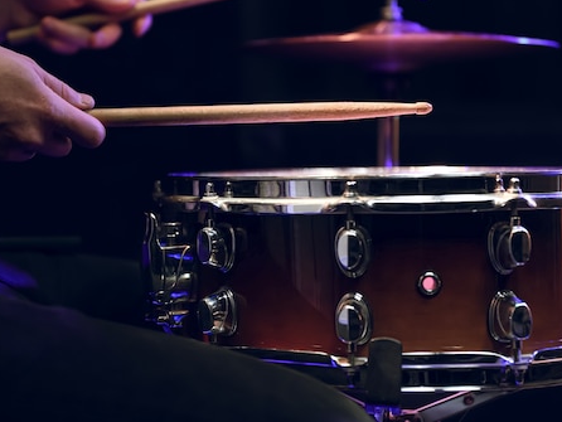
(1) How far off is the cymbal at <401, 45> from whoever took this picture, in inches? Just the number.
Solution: 60.9
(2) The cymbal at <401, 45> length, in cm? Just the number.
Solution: 30.7
